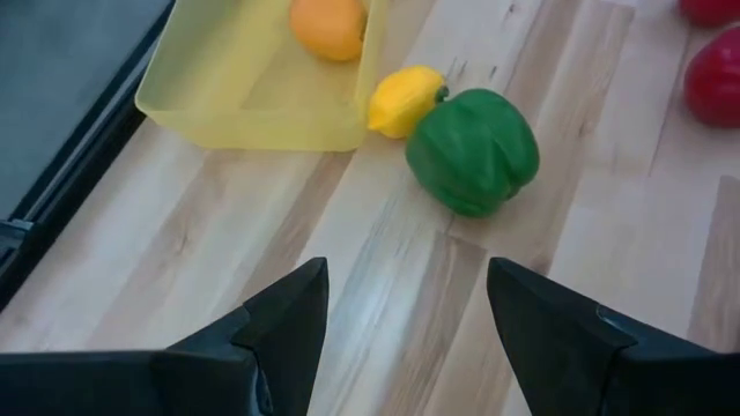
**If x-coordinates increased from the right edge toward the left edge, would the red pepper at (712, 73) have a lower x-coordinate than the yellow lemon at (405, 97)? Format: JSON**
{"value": "yes"}

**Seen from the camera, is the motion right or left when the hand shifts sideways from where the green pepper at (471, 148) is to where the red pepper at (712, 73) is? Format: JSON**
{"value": "right"}

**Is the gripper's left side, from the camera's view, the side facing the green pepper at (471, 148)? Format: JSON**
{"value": "no"}

